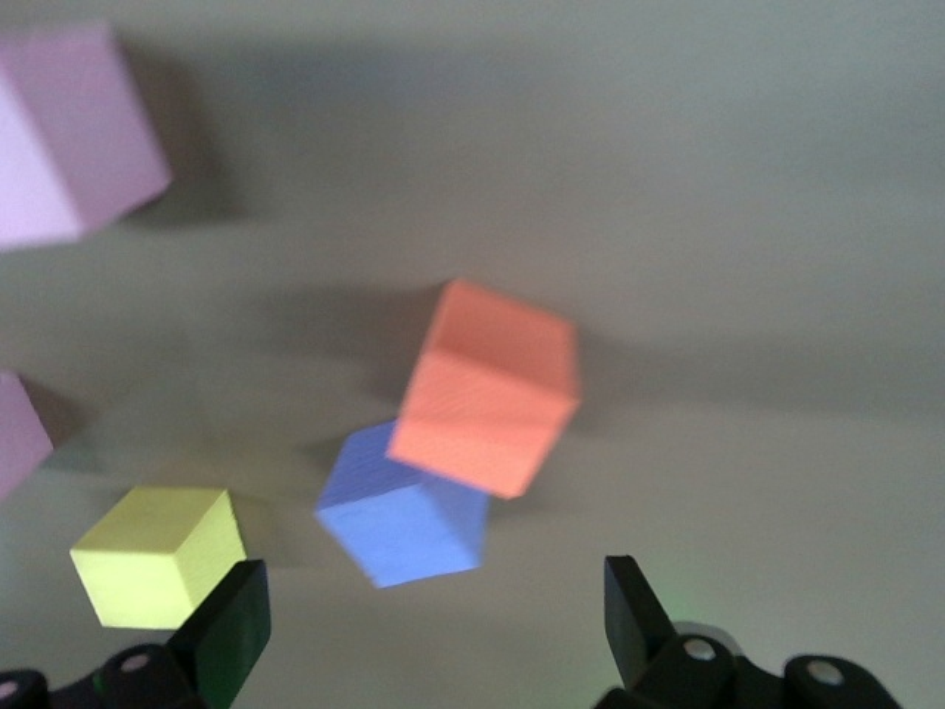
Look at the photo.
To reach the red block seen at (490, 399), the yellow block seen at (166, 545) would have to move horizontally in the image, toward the right.
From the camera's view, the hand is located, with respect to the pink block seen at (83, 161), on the right.
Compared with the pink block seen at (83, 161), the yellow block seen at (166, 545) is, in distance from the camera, farther.
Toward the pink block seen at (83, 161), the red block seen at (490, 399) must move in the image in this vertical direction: up.
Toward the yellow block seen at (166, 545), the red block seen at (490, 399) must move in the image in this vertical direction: down.
